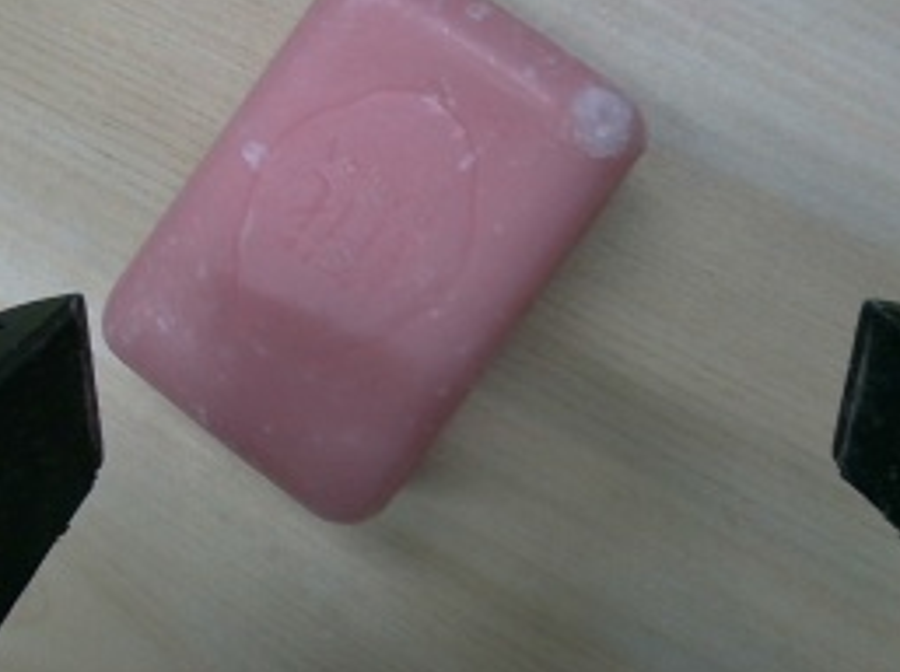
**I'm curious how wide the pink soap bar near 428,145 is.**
approx. 1.9 inches

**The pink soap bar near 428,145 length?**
approx. 2.9 inches

